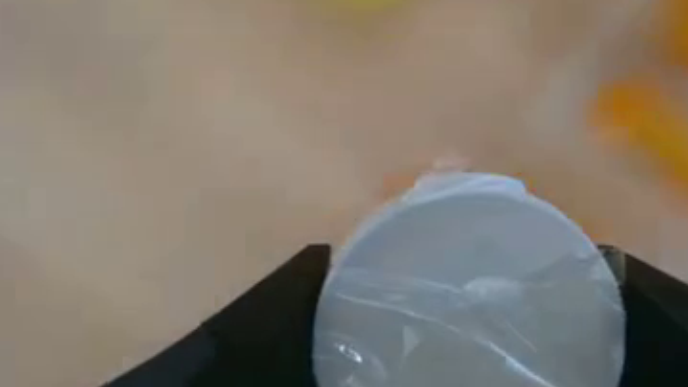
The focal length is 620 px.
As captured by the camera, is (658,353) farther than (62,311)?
No

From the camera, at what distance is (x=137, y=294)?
0.764ft

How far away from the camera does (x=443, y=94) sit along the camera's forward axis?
247 millimetres

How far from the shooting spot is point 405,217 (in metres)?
0.08

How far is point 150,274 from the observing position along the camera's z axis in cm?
23.4

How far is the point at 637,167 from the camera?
0.25m

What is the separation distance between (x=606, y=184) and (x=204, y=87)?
0.17 m

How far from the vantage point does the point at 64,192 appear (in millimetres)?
233

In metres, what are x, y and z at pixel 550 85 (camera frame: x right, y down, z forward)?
(0.087, -0.045, 0.251)

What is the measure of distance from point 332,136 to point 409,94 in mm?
35

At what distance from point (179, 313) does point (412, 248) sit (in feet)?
0.56

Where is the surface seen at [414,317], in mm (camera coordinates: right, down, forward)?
(10, 16, 83)

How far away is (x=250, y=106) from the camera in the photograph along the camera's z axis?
0.24 m

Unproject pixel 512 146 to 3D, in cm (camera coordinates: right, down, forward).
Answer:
(6.9, -1.9, 24.8)

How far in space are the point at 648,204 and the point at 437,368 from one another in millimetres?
204

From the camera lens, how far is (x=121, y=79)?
238mm

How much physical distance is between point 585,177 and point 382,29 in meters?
0.10

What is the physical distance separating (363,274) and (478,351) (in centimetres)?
1.8

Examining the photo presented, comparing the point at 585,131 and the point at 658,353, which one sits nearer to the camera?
the point at 658,353

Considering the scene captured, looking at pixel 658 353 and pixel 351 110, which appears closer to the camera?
pixel 658 353

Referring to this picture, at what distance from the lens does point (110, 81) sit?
23.7 cm
